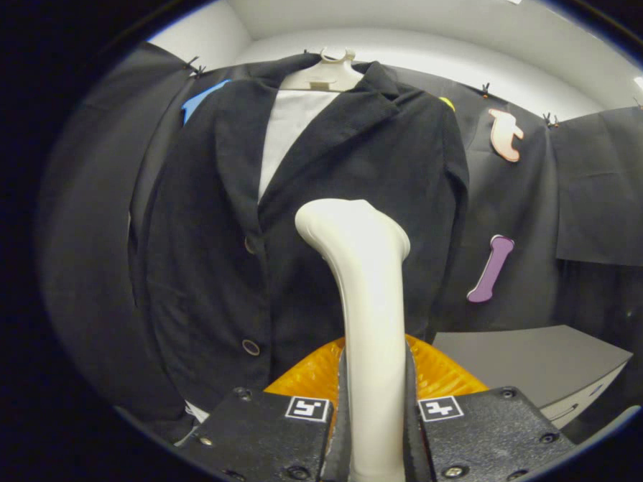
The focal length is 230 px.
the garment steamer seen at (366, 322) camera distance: 111 millimeters
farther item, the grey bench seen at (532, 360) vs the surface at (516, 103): The surface at (516, 103)
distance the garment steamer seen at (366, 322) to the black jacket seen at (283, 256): 120 millimeters
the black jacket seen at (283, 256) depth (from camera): 211 millimeters
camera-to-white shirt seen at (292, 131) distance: 230 millimeters
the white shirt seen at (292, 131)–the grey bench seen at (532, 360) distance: 551 millimeters
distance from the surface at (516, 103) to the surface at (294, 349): 1329 millimeters
